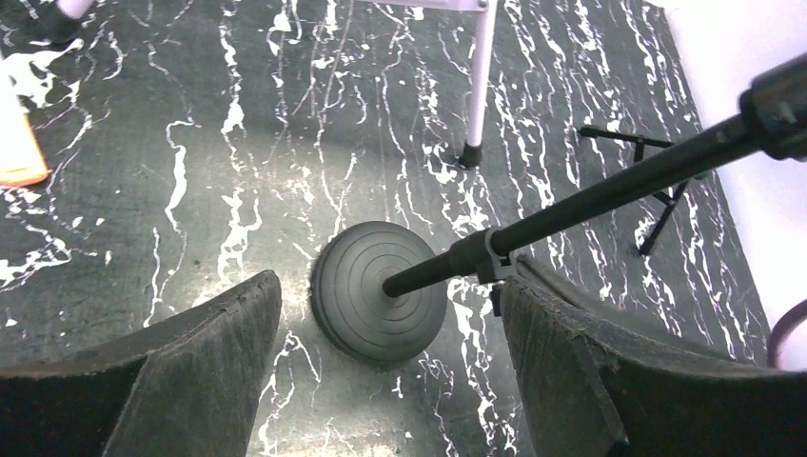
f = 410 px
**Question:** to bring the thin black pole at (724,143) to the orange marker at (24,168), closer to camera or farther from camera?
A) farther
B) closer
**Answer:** A)

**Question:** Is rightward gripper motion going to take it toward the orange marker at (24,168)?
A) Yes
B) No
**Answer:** B)

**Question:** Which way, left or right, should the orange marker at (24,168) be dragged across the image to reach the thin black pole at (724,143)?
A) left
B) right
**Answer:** B)

